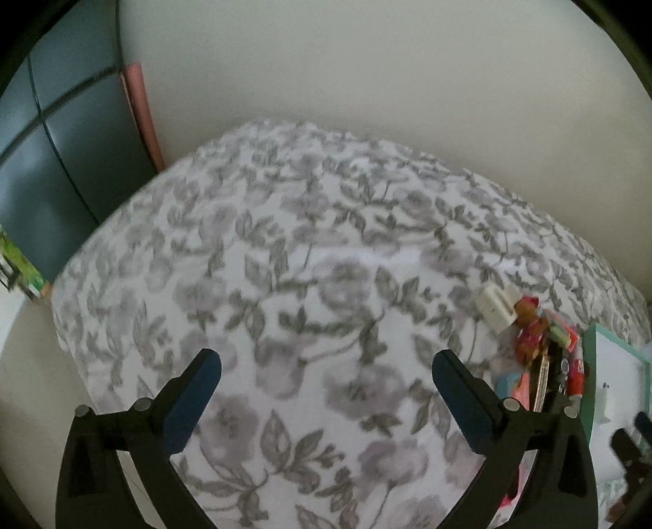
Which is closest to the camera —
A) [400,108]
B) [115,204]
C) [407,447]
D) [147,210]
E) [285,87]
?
[407,447]

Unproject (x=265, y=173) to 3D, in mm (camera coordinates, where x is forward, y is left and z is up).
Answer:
(412, 107, 189)

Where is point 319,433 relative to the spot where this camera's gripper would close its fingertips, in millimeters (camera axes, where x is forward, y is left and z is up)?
(59, 4, -99)

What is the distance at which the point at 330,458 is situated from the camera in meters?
0.18

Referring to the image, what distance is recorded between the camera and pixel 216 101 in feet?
2.15

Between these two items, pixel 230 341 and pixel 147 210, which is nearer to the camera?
pixel 230 341

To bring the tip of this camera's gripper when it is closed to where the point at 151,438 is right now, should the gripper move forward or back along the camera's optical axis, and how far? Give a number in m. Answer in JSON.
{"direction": "back", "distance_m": 0.081}

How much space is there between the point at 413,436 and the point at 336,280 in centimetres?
18.2

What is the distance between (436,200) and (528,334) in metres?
0.25

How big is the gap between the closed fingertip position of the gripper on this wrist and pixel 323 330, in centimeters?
11.7

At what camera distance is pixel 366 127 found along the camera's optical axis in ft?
1.68

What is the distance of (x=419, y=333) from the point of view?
24.2 centimetres

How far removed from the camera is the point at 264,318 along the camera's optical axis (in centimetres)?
25.4

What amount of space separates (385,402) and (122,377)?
294 millimetres

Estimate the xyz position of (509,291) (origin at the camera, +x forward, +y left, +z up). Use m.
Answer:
(0.239, -0.218, -0.014)

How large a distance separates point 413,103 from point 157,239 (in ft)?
1.84

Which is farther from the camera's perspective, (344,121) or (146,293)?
(344,121)

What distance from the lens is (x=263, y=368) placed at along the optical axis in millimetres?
225

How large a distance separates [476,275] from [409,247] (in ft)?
0.33

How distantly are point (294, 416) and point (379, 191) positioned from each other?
0.34m

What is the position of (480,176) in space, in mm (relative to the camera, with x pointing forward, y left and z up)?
(419, -325, 215)

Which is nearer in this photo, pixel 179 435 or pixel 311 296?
pixel 179 435

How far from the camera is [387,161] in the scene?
0.43 meters

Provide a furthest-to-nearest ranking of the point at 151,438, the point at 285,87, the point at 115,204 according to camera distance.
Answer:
the point at 115,204
the point at 285,87
the point at 151,438

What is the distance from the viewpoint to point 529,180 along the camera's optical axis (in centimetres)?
37.6

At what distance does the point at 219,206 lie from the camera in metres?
0.36

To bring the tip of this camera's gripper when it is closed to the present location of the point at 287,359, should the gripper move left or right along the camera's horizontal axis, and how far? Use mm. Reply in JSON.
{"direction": "left", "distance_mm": 36}
